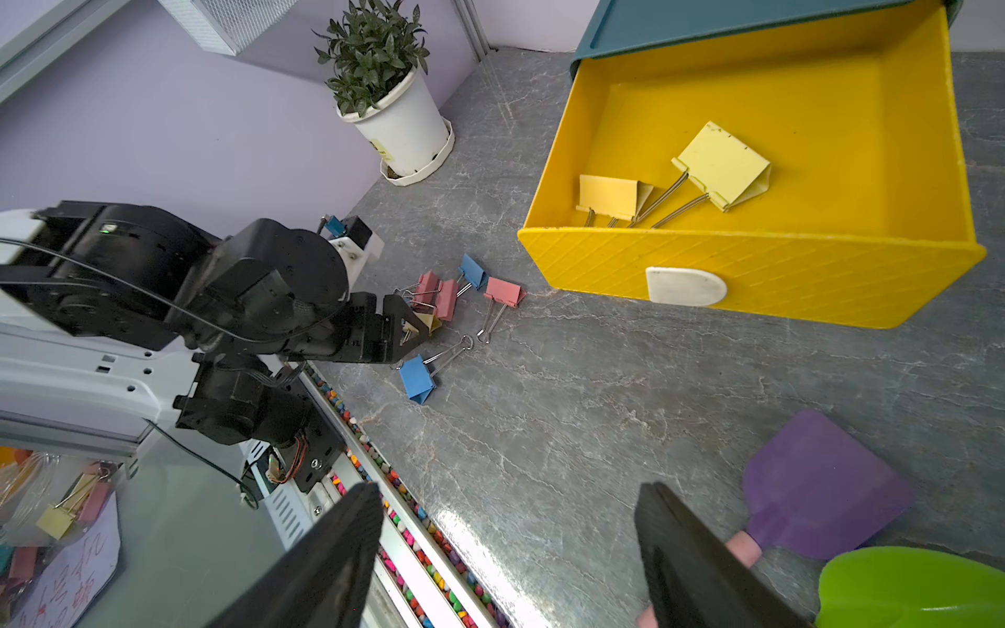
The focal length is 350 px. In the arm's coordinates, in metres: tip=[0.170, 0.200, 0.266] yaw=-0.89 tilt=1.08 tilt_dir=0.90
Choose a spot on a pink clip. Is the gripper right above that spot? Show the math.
Pink clip: at (507, 293)
Going straight down, the gripper lands at: (617, 537)
Error right in the image ≈ -0.093 m
Error up in the image ≈ 0.241 m
Image right, in the arm's axes = (cos(yaw), sin(yaw)) = (cos(-0.89), sin(-0.89)) = (0.629, -0.777)
Image up, in the arm's axes = (-sin(yaw), cos(yaw)) = (0.777, 0.629)
Move = error right × image right + error up × image up = -0.093 × (0.629, -0.777) + 0.241 × (0.777, 0.629) = (0.129, 0.224) m
New position = tip + move = (0.170, 0.200) + (0.129, 0.224) = (0.299, 0.424) m
Distance to move = √(0.129² + 0.224²) = 0.258 m
Lined up (within 0.02 m)? 0.258 ≥ 0.02, so no
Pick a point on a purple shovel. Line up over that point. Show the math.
Purple shovel: at (822, 491)
Going straight down, the gripper lands at: (617, 537)
Error right in the image ≈ 0.147 m
Error up in the image ≈ 0.026 m
Image right, in the arm's axes = (cos(yaw), sin(yaw)) = (cos(-0.89), sin(-0.89)) = (0.629, -0.777)
Image up, in the arm's axes = (-sin(yaw), cos(yaw)) = (0.777, 0.629)
Move = error right × image right + error up × image up = 0.147 × (0.629, -0.777) + 0.026 × (0.777, 0.629) = (0.113, -0.098) m
New position = tip + move = (0.170, 0.200) + (0.113, -0.098) = (0.283, 0.102) m
Distance to move = √(0.113² + (-0.098)²) = 0.150 m
Already lined up (within 0.02 m)? 0.150 ≥ 0.02, so no
